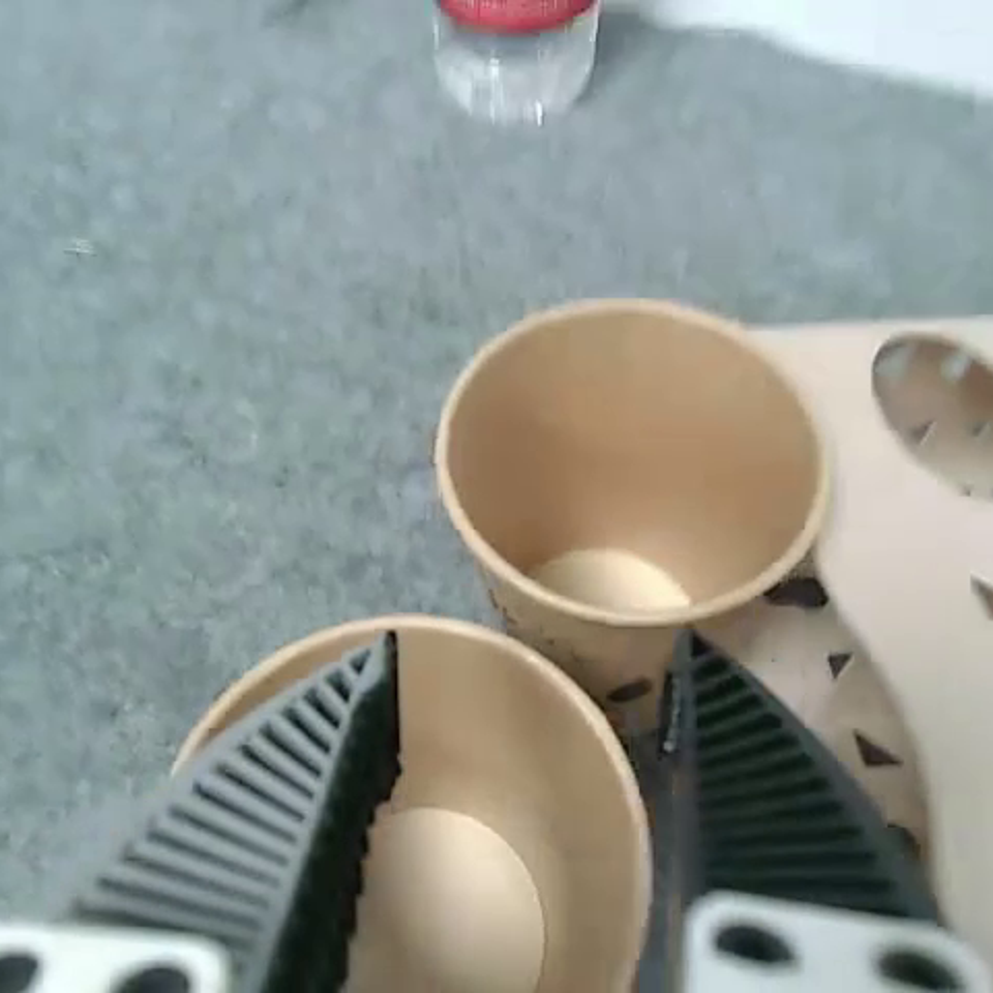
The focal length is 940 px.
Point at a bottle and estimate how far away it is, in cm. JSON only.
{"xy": [512, 56], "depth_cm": 32.0}
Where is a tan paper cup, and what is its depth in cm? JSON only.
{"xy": [507, 878], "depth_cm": 18.6}
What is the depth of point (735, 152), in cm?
32.6
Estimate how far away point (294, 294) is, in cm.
28.8
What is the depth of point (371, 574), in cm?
23.9
